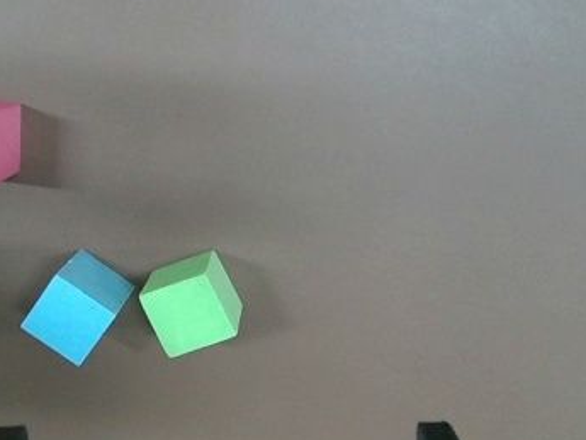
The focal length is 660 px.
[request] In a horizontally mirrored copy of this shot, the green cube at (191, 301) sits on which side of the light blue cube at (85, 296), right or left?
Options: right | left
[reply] left
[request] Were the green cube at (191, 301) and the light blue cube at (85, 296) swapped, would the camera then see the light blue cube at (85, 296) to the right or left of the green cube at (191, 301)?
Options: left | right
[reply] right
